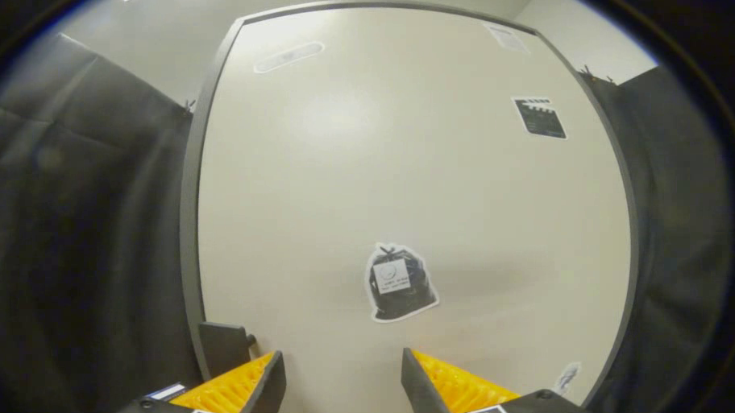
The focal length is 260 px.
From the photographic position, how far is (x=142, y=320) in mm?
427

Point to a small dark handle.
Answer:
(223,348)

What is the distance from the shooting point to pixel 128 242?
1.554 feet

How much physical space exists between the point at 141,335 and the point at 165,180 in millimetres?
495

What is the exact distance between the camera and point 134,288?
1.464 ft

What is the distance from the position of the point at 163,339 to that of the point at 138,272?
0.698 ft

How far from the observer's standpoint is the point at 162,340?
1.431ft

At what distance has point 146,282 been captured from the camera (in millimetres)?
472

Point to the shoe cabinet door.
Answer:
(406, 190)

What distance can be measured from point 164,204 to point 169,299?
0.981 feet

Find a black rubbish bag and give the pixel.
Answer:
(400, 282)

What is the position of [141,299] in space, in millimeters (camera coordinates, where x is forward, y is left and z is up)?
(448, 578, -241)

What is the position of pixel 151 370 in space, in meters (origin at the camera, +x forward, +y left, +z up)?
(0.367, 0.559, -0.452)

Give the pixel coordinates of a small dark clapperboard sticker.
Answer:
(539, 117)

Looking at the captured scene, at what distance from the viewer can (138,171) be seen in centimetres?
53.6

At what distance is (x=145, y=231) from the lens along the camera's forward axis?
51.2cm

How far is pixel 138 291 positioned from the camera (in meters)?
0.450

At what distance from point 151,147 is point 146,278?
442 mm
